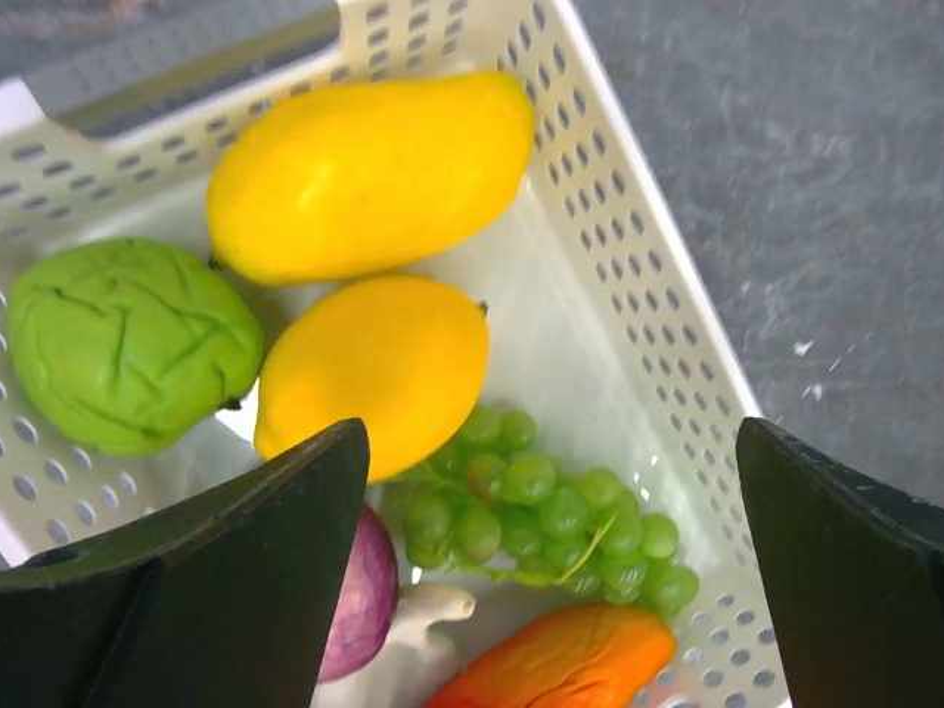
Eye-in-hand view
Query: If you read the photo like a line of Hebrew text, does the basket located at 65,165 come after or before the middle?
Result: after
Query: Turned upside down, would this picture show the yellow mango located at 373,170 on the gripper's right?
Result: yes
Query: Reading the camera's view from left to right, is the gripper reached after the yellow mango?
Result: yes
